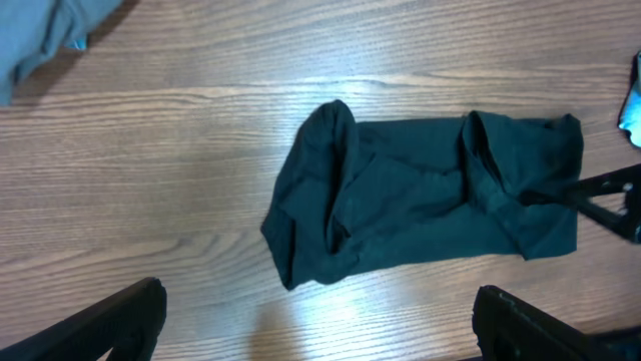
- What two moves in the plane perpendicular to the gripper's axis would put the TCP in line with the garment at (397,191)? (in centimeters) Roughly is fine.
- 9 centimeters right, 11 centimeters down
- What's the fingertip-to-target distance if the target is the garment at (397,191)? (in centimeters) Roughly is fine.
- 30 centimeters
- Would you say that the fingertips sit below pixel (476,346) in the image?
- no
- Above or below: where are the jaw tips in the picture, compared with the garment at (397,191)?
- below
